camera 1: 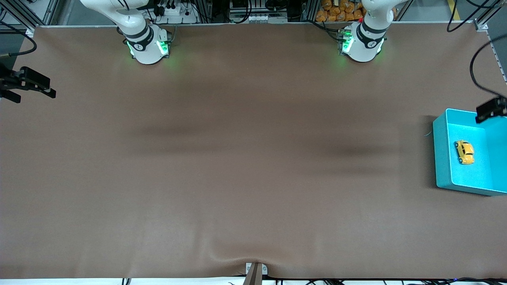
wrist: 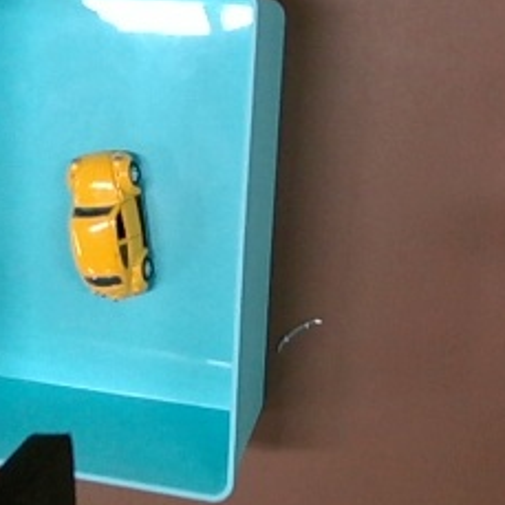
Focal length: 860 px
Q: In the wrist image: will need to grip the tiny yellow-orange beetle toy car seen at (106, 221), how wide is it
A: The estimated width of the tiny yellow-orange beetle toy car seen at (106, 221) is 2 in.
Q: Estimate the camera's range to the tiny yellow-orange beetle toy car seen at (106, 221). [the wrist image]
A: The camera sees the tiny yellow-orange beetle toy car seen at (106, 221) at a depth of 23 in.
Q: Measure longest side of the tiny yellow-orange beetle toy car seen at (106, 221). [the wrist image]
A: In real life, the tiny yellow-orange beetle toy car seen at (106, 221) is about 4 in long.
